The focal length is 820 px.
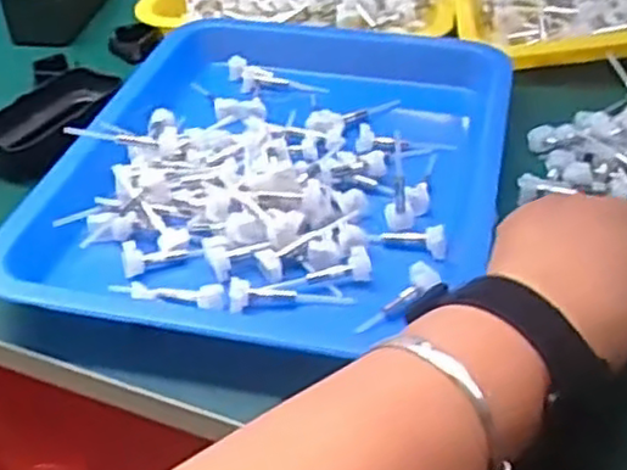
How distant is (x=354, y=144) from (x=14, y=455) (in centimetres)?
42.0

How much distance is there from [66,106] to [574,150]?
1.164 ft

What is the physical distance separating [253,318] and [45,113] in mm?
258

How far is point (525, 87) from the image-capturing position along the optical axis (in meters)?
0.623

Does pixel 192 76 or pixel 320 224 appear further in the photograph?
pixel 192 76

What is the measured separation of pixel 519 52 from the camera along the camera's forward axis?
25.00 inches

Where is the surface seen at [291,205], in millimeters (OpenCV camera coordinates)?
(-13, -17, 478)

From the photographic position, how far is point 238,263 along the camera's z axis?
18.35 inches

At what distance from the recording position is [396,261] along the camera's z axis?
0.464 meters

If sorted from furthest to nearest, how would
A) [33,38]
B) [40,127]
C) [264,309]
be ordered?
[33,38] > [40,127] > [264,309]

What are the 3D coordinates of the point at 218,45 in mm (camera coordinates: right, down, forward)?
(-73, -146, 634)

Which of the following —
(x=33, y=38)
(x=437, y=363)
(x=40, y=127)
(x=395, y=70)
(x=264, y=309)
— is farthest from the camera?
(x=33, y=38)

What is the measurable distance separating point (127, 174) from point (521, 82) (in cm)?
31.6

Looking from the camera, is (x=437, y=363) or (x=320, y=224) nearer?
(x=437, y=363)

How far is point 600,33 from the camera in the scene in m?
0.603

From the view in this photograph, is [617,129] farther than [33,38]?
No

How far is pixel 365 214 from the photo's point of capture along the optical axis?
1.629 feet

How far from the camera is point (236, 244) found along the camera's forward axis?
462 mm

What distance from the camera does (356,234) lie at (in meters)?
0.469

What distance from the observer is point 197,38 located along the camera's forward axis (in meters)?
0.623

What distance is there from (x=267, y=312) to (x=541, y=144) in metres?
0.228

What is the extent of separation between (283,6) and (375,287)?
0.320 m

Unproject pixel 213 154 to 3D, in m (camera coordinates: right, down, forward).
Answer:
(-0.065, -0.052, 0.531)
